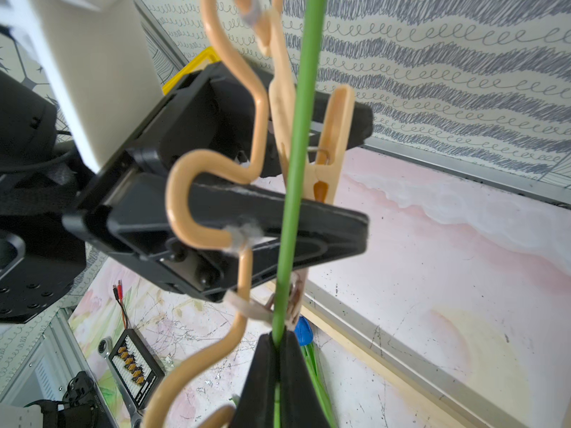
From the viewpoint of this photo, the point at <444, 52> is 29 cm away.
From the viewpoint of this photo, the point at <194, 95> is 11 cm away.
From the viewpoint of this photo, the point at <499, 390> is 32 cm away.
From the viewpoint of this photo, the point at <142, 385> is 47 cm away.
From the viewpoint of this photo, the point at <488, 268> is 36 cm away.
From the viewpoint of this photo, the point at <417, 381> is 35 cm away.
